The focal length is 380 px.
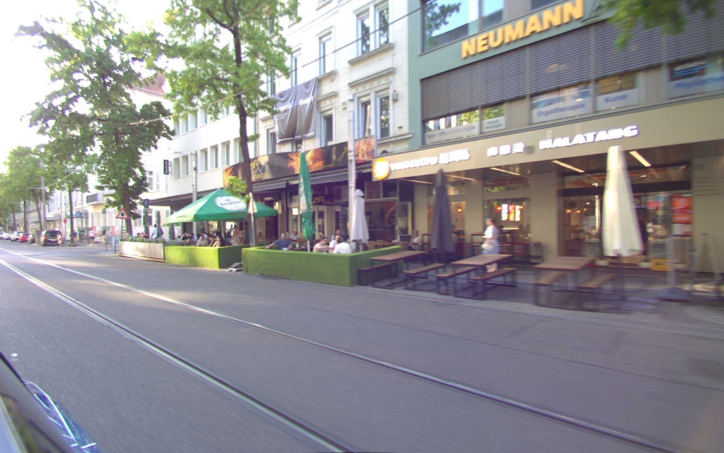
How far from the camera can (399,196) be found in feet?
49.9

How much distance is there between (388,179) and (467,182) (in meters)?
2.93

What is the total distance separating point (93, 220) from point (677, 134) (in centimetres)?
5850

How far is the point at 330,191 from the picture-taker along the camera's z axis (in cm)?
1845

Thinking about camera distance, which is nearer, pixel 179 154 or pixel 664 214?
pixel 664 214

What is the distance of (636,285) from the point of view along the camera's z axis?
27.2 feet

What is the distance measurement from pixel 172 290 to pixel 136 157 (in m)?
18.9

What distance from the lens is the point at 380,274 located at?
10783 mm

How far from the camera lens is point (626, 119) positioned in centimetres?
822

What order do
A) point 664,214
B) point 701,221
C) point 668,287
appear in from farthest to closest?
point 664,214, point 701,221, point 668,287

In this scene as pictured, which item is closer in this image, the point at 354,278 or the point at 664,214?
the point at 354,278

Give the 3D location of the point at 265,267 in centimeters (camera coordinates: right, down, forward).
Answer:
(-304, 137, 1259)

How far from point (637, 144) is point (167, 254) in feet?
60.7

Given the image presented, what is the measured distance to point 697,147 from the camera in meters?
9.83

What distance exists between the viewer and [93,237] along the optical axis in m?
40.5

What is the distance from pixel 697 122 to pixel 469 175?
6540 mm

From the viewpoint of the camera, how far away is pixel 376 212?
77.0 feet

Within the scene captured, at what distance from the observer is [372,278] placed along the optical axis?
10.5m

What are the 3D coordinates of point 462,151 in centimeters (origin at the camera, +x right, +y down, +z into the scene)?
(306, -205, 1081)

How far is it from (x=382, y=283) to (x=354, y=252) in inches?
67.5

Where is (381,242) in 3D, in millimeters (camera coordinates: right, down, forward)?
(1026, 693, 15274)

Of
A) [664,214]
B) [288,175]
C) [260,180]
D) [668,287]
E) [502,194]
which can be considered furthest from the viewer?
[664,214]

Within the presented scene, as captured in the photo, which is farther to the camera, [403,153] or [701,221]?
[403,153]
